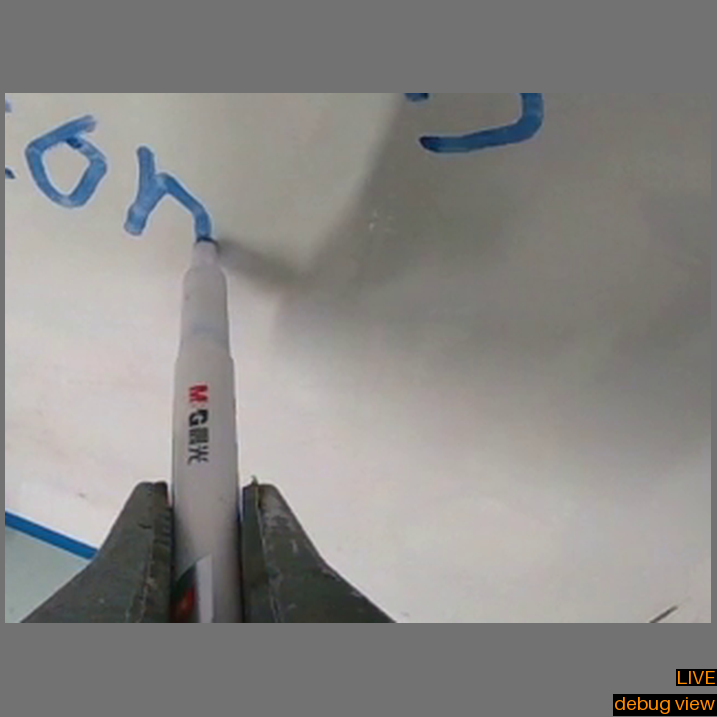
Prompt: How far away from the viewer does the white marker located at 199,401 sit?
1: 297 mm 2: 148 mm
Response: 2

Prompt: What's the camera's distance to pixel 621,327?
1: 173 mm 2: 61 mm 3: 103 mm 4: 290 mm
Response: 1

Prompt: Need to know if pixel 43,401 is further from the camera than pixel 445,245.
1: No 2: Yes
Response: 2

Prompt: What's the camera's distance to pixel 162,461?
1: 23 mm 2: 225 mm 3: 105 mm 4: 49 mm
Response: 2

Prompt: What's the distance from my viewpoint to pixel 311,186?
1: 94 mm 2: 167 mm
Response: 2

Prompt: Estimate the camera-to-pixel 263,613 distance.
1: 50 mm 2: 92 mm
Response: 2

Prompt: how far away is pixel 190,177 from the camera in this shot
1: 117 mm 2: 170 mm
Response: 2

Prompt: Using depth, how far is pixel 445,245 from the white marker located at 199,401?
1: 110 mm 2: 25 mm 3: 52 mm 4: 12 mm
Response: 3

